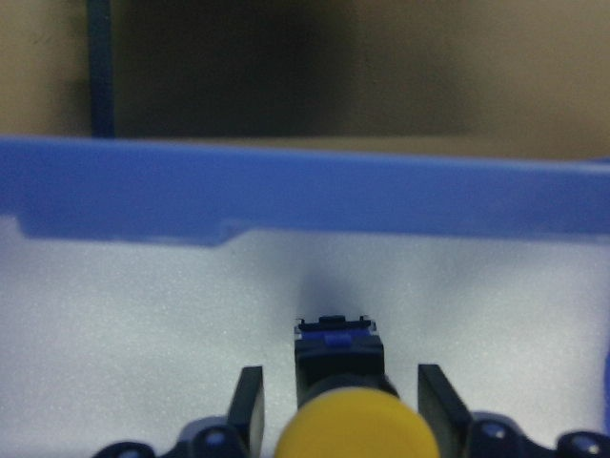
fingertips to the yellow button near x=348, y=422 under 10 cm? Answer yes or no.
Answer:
Yes.
